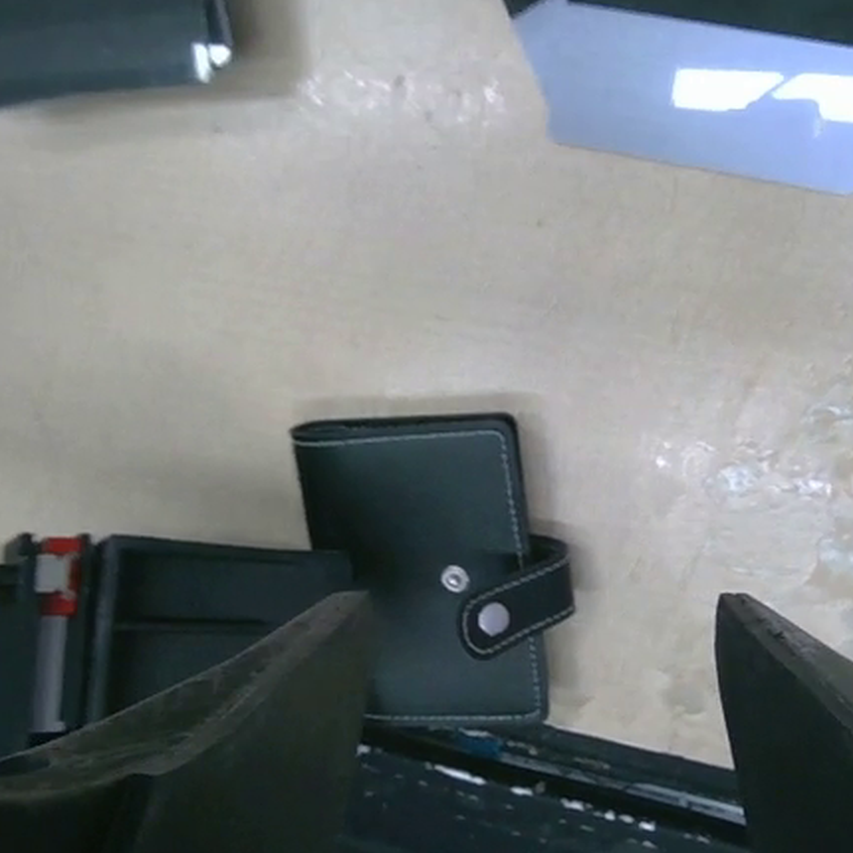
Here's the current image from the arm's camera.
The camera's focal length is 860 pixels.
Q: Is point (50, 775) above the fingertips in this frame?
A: no
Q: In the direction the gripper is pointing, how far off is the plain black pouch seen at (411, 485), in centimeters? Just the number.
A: 9.8
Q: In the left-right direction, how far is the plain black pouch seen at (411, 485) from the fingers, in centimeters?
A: 4.2 to the left
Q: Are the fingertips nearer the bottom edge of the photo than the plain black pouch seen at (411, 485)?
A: yes
